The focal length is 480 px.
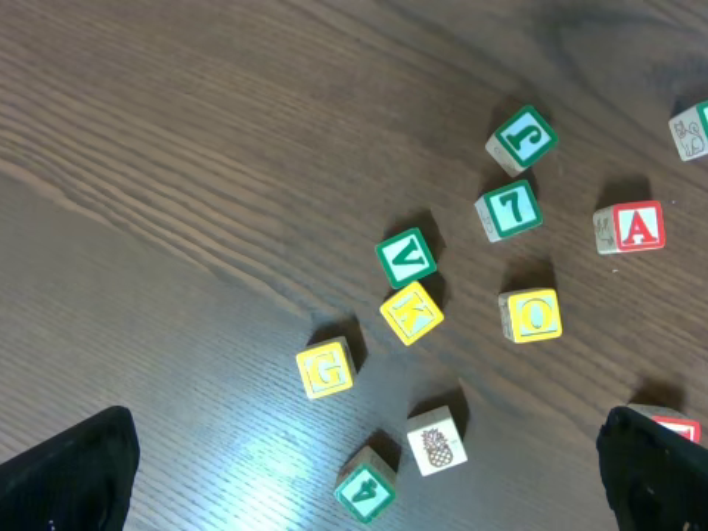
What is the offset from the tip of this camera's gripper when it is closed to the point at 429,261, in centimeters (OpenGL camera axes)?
(4.6, 3.6, -20.3)

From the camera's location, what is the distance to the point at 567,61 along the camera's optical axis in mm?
325

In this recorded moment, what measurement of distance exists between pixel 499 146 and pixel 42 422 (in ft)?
1.229

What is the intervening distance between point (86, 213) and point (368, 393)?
0.791 ft

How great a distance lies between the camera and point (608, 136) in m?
0.321

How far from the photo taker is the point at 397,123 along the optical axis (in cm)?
33.3

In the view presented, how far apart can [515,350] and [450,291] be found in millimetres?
59

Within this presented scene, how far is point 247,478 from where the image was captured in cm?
33.6

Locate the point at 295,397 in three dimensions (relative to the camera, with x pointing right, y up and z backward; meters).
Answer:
(-0.040, -0.092, -0.334)

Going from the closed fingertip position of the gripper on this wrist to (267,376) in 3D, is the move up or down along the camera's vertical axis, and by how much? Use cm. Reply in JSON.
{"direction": "down", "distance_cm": 4.4}

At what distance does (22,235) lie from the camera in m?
0.354

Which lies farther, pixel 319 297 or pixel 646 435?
pixel 319 297

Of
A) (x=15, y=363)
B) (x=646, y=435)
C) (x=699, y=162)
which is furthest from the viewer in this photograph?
(x=15, y=363)

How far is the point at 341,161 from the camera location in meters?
0.336

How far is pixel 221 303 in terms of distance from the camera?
0.340m

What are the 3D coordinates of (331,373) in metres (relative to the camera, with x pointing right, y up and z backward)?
(-0.014, -0.068, -0.302)

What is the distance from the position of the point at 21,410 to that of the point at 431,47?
0.394 meters

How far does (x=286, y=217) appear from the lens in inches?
13.31

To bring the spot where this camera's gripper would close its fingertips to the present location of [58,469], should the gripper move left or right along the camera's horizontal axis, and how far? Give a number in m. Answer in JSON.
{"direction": "left", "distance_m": 0.049}

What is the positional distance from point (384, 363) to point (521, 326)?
9.5 cm

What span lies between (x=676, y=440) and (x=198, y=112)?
1.134 feet

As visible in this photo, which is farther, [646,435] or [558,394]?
[558,394]

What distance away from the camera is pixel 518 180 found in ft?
1.063

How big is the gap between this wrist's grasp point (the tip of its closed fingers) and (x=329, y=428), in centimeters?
25.0

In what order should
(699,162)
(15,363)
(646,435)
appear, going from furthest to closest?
1. (15,363)
2. (699,162)
3. (646,435)

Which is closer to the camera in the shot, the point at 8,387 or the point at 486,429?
the point at 486,429

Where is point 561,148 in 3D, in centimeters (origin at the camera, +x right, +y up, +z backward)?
(14.1, 8.0, -32.3)
